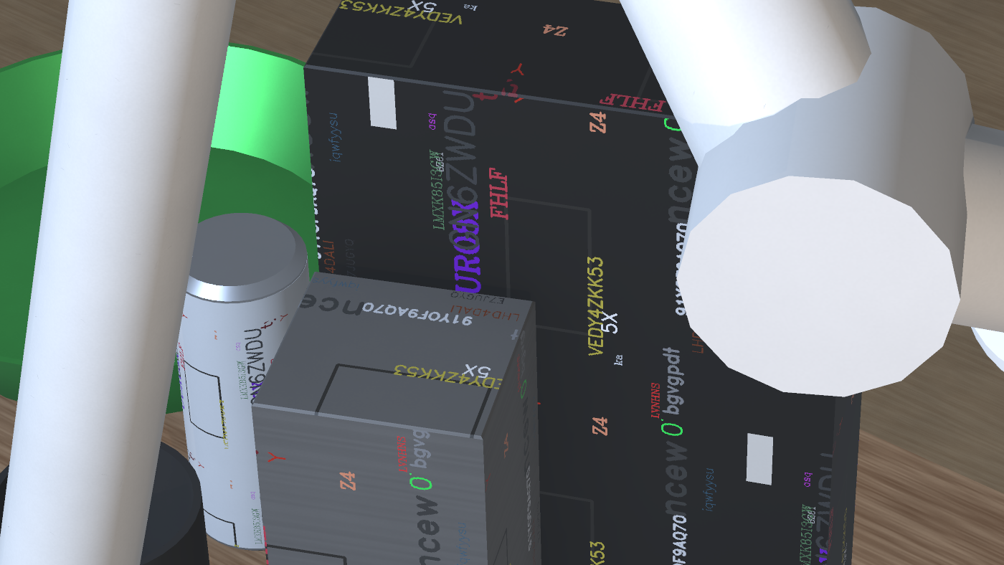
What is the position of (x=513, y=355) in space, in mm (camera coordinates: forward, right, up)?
(1027, 4, -24)

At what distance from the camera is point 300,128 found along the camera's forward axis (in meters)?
1.440

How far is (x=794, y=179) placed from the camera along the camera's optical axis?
630 millimetres

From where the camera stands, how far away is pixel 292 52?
287.7 cm

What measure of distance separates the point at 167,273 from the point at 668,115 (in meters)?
0.184

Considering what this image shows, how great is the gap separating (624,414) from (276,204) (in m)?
0.380

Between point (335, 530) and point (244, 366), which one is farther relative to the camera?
point (244, 366)

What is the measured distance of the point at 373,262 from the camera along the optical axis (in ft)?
3.511

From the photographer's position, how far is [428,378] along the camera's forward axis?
1.018 metres

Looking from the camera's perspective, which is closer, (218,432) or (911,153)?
(911,153)

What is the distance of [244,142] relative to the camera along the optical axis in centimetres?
145.5

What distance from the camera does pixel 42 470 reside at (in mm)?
949

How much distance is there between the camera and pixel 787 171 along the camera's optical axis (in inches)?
24.84

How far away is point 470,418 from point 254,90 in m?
0.478

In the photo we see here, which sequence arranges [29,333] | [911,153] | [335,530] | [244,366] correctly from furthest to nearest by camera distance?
[244,366]
[335,530]
[29,333]
[911,153]

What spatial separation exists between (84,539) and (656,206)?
0.213m

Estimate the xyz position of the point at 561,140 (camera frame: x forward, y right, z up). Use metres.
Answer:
(1.017, 0.019, 0.046)

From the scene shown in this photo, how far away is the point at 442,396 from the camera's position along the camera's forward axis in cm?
101.1

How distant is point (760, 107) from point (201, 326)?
0.557 metres

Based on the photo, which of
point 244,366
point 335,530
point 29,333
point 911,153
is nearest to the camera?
point 911,153

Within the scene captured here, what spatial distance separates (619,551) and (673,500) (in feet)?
0.113

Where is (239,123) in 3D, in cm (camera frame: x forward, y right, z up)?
(145.5, -12.1, 7.3)

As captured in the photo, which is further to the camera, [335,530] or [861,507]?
[861,507]
